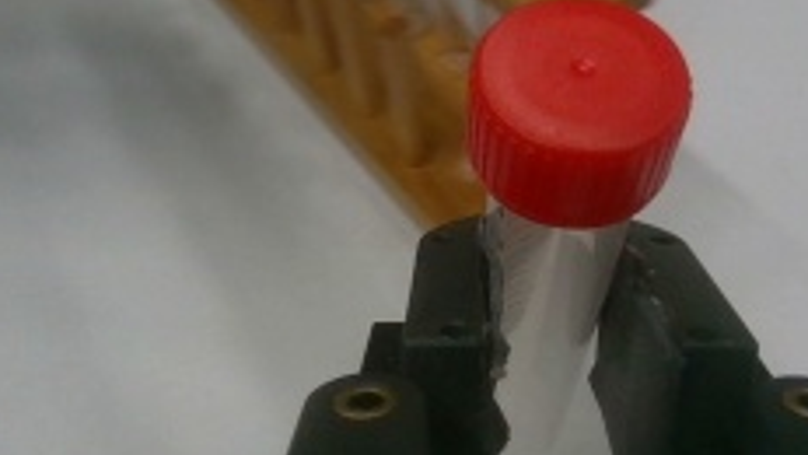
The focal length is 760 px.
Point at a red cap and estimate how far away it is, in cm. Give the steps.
Pixel: (578, 103)
Edges: (470, 112), (687, 112)
Size in pixels = 687 - 470 = 217 px
True size ≈ 1.6 cm
Depth = focal length * true size / size in pixels = 760 * 1.6 / 217 = 5.6 cm
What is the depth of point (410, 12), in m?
0.290
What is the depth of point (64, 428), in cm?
22.4
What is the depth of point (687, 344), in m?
0.073
